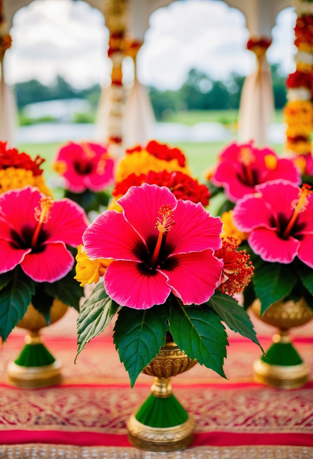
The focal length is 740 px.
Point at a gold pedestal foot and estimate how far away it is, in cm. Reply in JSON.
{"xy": [160, 435], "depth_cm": 81.5}
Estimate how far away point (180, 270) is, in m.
0.737
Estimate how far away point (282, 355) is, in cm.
99.8
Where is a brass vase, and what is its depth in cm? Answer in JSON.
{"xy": [163, 405], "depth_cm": 83.2}
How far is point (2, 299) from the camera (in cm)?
82.0
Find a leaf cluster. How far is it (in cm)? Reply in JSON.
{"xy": [163, 323], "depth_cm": 72.5}
